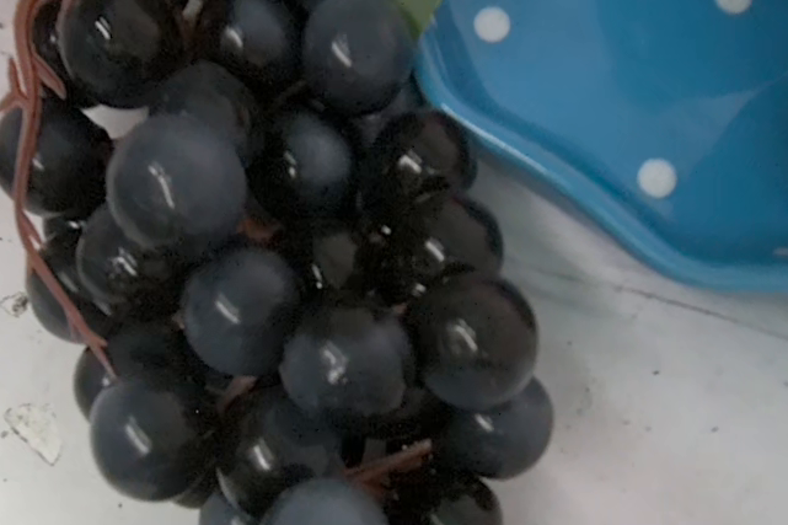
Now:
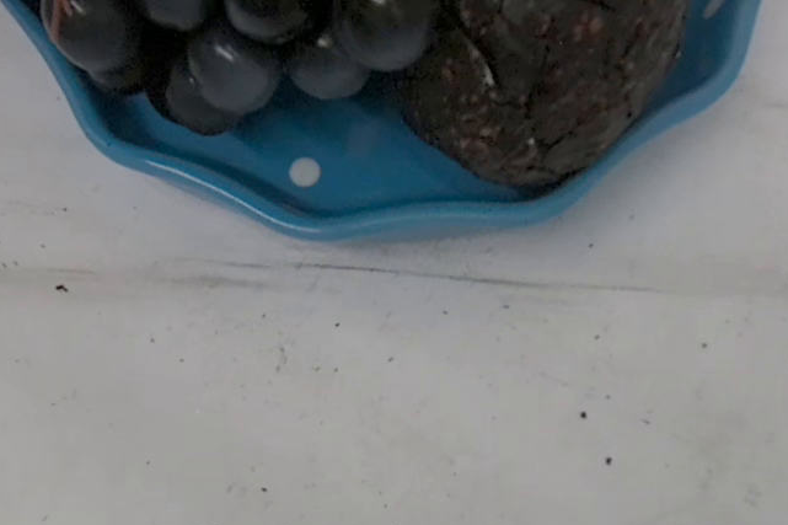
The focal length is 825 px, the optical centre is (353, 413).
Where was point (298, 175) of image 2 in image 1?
[649, 180]
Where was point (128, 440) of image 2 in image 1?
hidden
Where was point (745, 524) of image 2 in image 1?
out of view
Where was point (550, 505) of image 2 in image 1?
out of view
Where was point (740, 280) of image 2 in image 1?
out of view
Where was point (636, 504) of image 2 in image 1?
out of view
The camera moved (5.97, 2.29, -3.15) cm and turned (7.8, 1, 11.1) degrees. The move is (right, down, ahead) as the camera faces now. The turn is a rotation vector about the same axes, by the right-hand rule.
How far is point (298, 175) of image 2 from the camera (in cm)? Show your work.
In image 1: (649, 180)
Lens distortion: small, but non-square pixels can throw off triangulation
Depth by eye ~ 19.4 cm
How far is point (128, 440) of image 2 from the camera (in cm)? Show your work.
In image 1: hidden, so can't triangulate
Depth by eye ~ 18.6 cm
